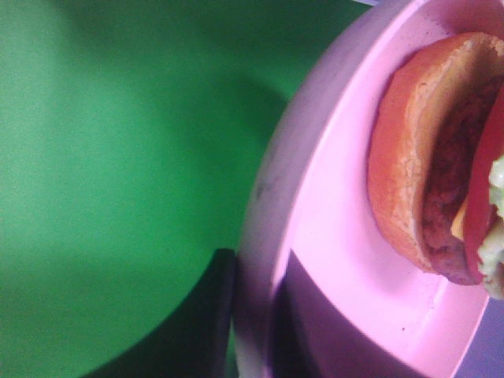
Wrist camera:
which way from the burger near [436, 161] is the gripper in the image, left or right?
Left.

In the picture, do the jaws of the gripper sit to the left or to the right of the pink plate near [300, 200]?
Left.

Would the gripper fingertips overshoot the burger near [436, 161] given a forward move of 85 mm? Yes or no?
Yes.

